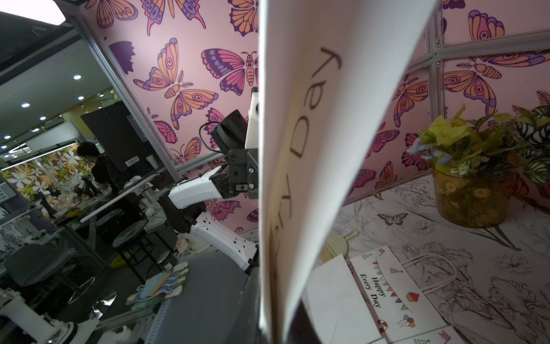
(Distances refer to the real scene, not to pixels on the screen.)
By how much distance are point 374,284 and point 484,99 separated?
599mm

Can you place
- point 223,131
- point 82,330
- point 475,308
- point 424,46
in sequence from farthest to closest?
point 82,330 > point 424,46 > point 475,308 > point 223,131

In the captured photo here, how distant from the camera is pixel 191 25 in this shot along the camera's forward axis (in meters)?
0.62

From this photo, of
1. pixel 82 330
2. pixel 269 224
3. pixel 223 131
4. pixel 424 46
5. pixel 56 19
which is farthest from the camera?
pixel 82 330

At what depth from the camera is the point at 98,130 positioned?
28.85 inches

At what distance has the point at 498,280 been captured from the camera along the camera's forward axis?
42.7 cm

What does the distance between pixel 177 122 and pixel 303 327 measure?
784 millimetres

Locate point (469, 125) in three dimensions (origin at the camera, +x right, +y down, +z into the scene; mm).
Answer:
(564, -114, 545)

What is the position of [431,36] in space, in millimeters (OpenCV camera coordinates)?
(530, -402, 631)

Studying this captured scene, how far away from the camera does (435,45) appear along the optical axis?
0.63 m

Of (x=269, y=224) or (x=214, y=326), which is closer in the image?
(x=269, y=224)

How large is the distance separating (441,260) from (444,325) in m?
0.15

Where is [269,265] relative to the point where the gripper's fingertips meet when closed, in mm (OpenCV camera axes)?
(-1, -14, -17)

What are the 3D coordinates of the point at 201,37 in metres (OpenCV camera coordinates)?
(-0.223, -0.397, 0.631)

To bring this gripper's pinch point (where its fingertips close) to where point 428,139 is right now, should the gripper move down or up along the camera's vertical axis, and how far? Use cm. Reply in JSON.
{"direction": "up", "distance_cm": 12.3}

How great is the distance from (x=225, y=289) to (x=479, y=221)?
31.23 inches

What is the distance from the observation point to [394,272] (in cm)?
52.0

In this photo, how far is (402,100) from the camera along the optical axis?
0.73m

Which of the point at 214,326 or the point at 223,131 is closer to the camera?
the point at 223,131

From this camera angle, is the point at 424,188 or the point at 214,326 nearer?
the point at 214,326

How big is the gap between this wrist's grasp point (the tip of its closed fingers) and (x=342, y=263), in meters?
0.57

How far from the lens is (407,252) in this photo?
0.55 meters

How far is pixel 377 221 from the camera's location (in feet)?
2.23

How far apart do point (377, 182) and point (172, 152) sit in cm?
88.1

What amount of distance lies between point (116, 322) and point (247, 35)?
109.4 centimetres

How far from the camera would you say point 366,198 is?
2.591 feet

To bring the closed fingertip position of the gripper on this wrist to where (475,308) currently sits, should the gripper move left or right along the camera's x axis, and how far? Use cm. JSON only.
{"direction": "right", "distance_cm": 43.2}
